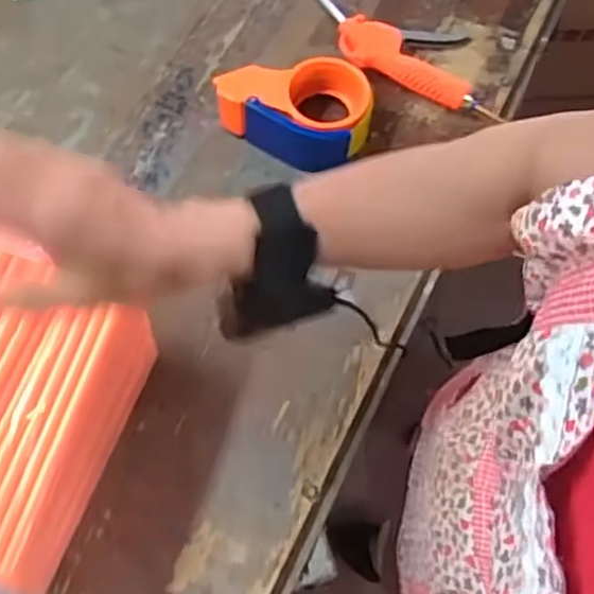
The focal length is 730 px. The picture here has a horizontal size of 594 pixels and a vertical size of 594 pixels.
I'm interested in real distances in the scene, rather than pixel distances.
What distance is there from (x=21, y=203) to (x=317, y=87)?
1.331ft

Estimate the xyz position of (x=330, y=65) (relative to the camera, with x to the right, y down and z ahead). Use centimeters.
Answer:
(3.0, -22.0, 67.6)

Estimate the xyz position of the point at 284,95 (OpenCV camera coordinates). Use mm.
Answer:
(-13, -190, 671)

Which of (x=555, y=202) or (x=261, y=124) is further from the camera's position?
(x=261, y=124)

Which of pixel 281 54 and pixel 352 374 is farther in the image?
pixel 281 54

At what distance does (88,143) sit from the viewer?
27.68 inches

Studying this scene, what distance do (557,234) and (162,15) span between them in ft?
1.941

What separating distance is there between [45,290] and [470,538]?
0.292 meters

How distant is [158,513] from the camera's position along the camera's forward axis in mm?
608

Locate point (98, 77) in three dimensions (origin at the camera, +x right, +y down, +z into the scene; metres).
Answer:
(-0.213, -0.233, 0.742)

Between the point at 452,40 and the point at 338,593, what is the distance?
36.70 inches

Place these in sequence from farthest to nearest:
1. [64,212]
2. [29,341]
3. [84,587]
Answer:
1. [84,587]
2. [29,341]
3. [64,212]

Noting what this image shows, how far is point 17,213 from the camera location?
34.7 centimetres

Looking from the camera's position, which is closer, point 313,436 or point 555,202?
point 555,202

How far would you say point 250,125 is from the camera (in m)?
0.702

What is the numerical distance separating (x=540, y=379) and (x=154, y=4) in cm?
62.5

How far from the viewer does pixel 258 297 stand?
0.423 metres

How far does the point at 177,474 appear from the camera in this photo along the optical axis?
617 millimetres

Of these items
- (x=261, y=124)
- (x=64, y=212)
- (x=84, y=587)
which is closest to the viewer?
(x=64, y=212)

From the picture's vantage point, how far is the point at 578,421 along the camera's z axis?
0.956 ft

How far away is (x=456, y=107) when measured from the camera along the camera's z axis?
27.71 inches

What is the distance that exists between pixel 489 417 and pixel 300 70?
36.4 cm

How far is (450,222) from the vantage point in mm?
408
